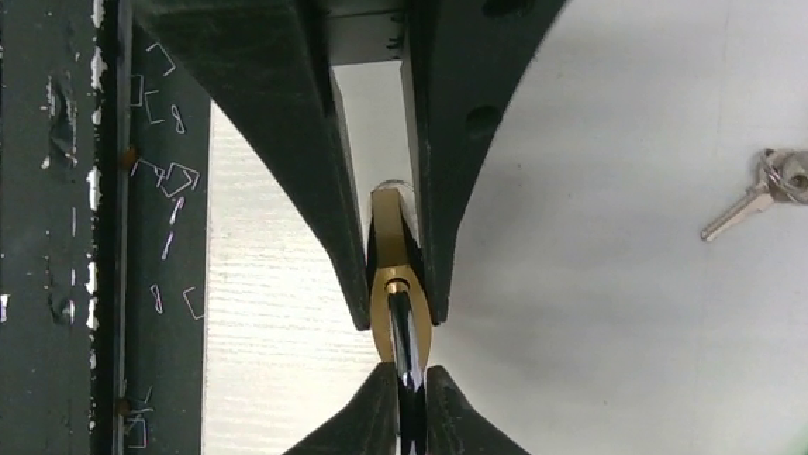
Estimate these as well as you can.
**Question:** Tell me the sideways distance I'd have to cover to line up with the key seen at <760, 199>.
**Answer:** right: 12.8 centimeters

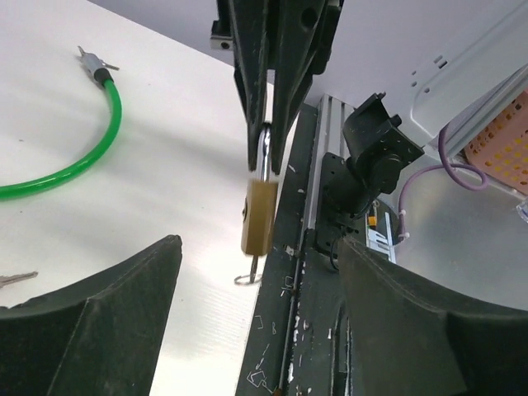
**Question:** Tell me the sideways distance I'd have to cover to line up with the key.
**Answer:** left: 19.9 centimeters

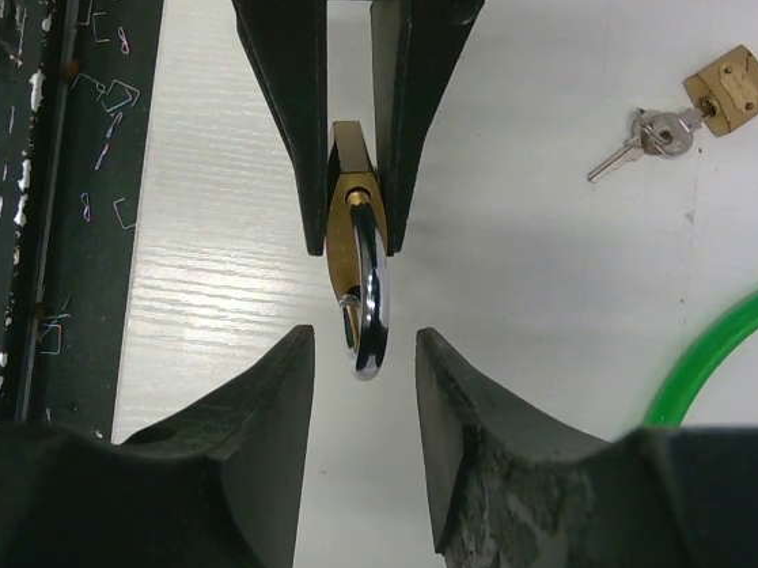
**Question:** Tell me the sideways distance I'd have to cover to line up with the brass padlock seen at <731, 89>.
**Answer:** right: 15.7 centimeters

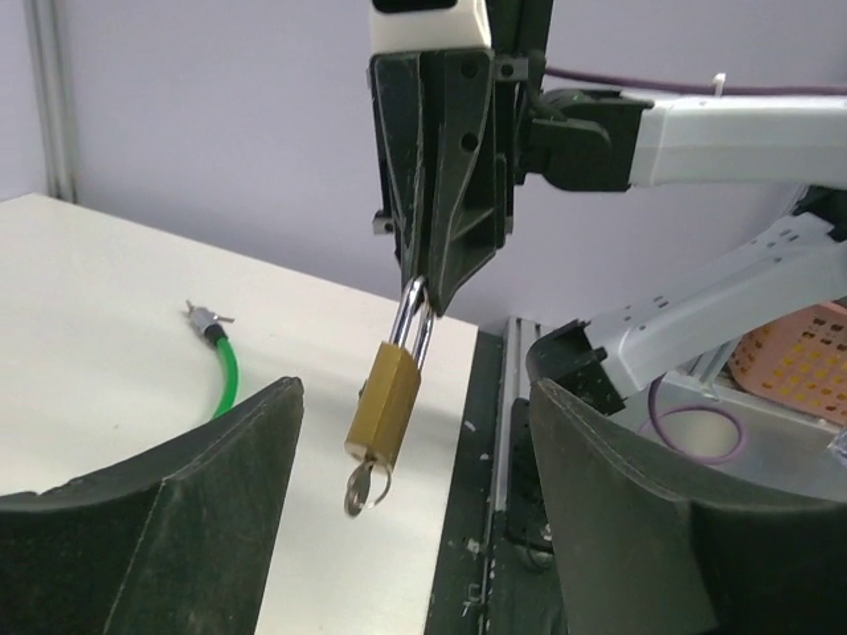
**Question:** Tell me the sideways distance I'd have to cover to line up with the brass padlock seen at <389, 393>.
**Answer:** left: 0.9 centimeters

